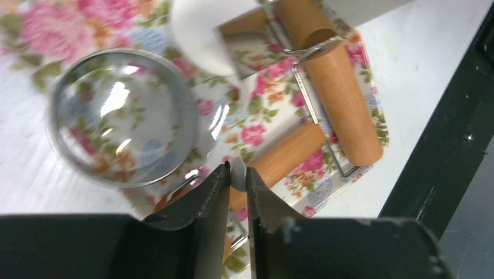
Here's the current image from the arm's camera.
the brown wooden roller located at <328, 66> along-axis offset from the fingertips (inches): 3.3
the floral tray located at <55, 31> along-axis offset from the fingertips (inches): 2.2
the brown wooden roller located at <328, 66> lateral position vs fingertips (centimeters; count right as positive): 6.7
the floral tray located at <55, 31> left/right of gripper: left
